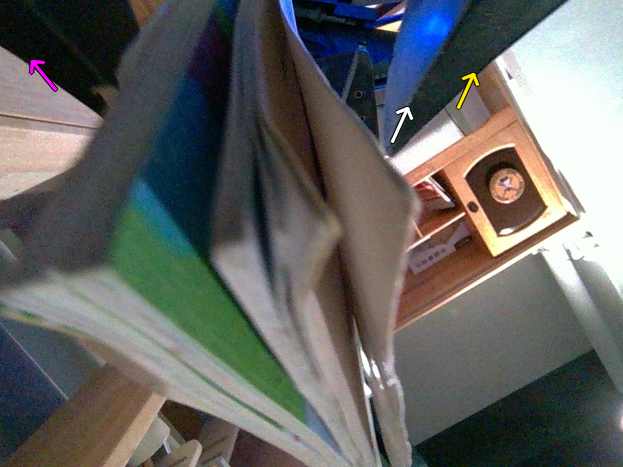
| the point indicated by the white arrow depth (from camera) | 8.0 centimetres |
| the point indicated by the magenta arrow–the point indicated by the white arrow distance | 7.0 centimetres |
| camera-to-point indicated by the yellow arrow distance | 7.0 centimetres |
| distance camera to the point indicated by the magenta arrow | 6.7 centimetres |
